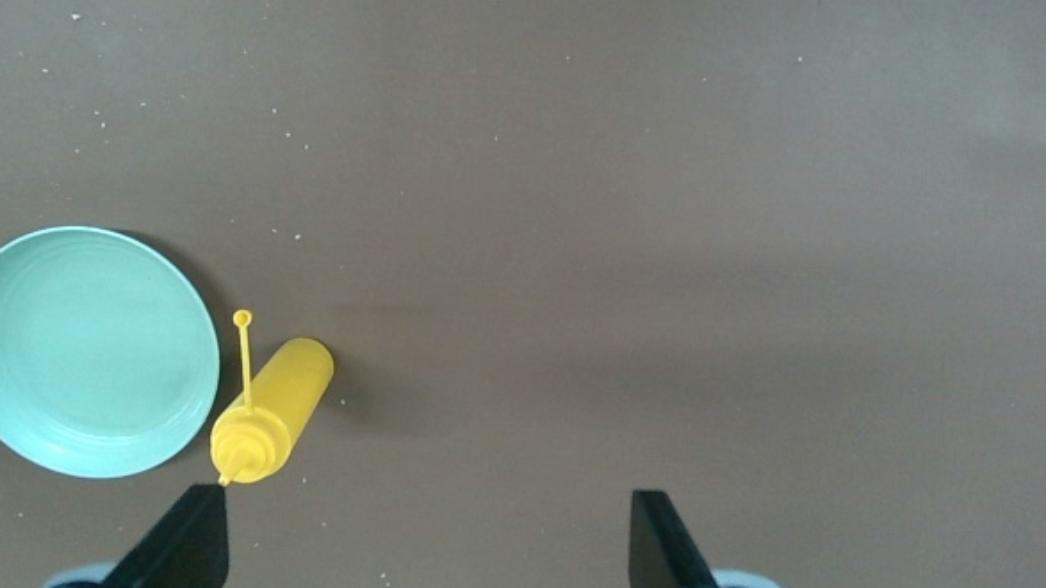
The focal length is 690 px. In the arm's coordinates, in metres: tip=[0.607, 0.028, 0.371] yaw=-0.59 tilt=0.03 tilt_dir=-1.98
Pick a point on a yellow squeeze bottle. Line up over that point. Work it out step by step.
Yellow squeeze bottle: pixel (255, 433)
Spot straight below the gripper: (458, 261)
Error right in the picture ≈ -0.114 m
Error up in the picture ≈ -0.075 m
Picture right, in the arm's axes = (cos(yaw), sin(yaw)) = (cos(-0.59), sin(-0.59)) = (0.831, -0.556)
Picture up, in the arm's axes = (-sin(yaw), cos(yaw)) = (0.556, 0.831)
Move = error right × picture right + error up × picture up = -0.114 × (0.831, -0.556) + (-0.075) × (0.556, 0.831) = (-0.136, 0.001) m
Goal = tip + move = (0.607, 0.028) + (-0.136, 0.001) = (0.471, 0.029) m
Length of the move = √((-0.136)² + 0.001²) = 0.136 m
Already lined up (within 0.02 m)? 0.136 ≥ 0.02, so no
